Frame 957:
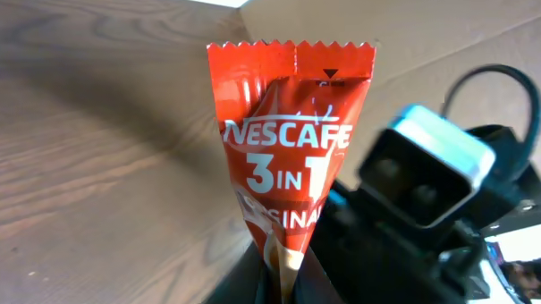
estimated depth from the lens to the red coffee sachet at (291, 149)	7 centimetres.
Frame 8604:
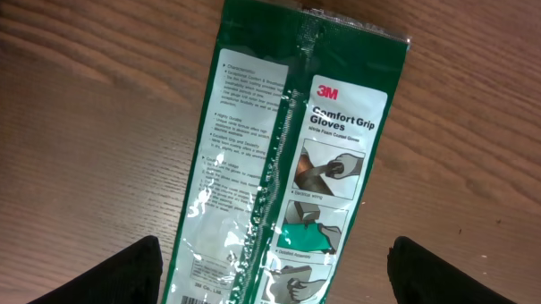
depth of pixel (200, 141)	22 centimetres.
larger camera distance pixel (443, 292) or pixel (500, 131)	Pixel (500, 131).
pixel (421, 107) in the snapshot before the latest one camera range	12 centimetres.
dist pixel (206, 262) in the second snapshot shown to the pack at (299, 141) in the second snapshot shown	12 centimetres.
